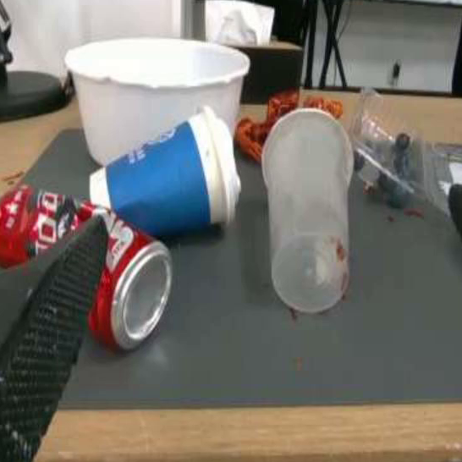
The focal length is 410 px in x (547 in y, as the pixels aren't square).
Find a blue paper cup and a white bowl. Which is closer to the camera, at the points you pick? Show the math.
Blue paper cup: pixel (174, 185), depth: about 35.0 cm
White bowl: pixel (138, 86), depth: about 42.5 cm
Comparison: 35.0 < 42.5
Closer to the camera: blue paper cup
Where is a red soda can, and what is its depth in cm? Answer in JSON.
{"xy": [30, 217], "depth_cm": 29.2}
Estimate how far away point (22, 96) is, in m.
0.618
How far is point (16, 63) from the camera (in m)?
0.789
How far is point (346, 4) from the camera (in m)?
2.769
